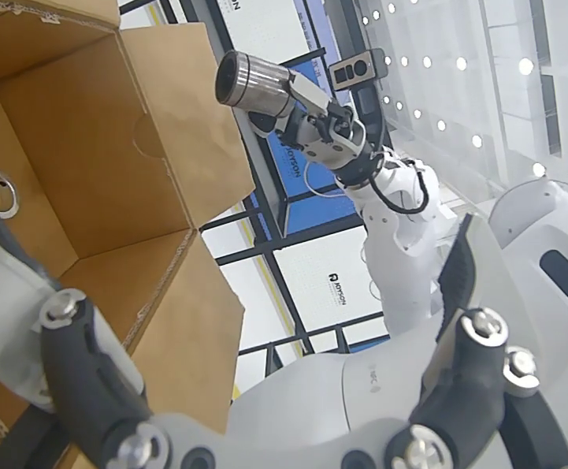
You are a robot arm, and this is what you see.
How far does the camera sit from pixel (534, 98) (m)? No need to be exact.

5.0

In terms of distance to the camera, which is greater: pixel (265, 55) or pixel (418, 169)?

pixel (265, 55)

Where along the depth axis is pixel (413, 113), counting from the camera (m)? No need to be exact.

6.9

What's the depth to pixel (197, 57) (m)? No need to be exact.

0.4

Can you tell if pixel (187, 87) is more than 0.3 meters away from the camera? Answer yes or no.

Yes.

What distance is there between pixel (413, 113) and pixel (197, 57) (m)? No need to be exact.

7.2

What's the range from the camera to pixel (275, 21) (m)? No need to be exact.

2.8

